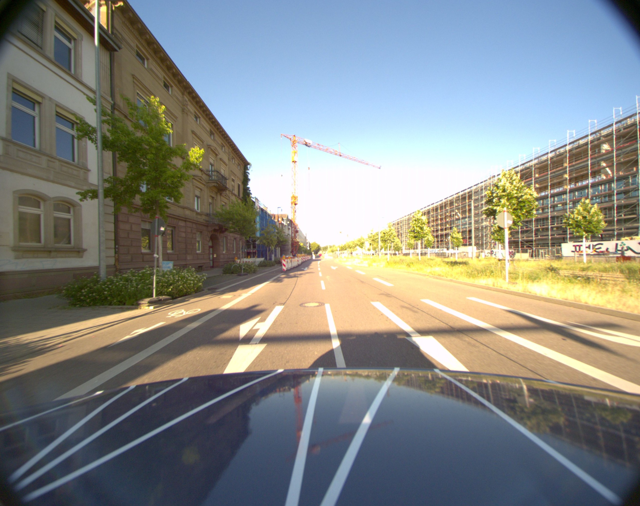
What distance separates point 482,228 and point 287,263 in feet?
206

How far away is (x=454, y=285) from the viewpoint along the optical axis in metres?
10.2

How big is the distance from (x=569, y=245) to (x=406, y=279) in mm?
38991

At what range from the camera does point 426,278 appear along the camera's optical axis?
42.3 feet

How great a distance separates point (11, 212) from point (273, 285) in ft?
32.2

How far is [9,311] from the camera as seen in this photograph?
6663mm

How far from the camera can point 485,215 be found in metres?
11.9

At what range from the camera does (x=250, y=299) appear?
8.82m

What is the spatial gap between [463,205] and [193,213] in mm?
76223

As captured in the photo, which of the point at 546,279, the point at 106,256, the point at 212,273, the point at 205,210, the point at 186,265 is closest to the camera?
the point at 546,279

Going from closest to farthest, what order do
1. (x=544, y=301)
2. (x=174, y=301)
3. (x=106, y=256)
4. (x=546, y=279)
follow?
1. (x=544, y=301)
2. (x=174, y=301)
3. (x=546, y=279)
4. (x=106, y=256)

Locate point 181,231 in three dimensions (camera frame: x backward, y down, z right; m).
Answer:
(-17.03, -1.85, -10.63)

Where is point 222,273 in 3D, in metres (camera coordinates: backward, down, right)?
(-18.09, 1.45, -7.97)

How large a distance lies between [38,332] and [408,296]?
33.6 feet

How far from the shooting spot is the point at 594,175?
1412 inches

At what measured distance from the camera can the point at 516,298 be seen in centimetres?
710

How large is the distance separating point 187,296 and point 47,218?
6.21m

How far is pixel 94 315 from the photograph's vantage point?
6459mm

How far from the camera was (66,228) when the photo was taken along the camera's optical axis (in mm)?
9535

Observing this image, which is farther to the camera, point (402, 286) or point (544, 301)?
point (402, 286)

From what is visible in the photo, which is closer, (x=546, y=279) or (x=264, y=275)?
(x=546, y=279)

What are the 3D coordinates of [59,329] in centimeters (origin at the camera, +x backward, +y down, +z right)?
(-531, 176, -620)

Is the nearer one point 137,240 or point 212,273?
point 137,240
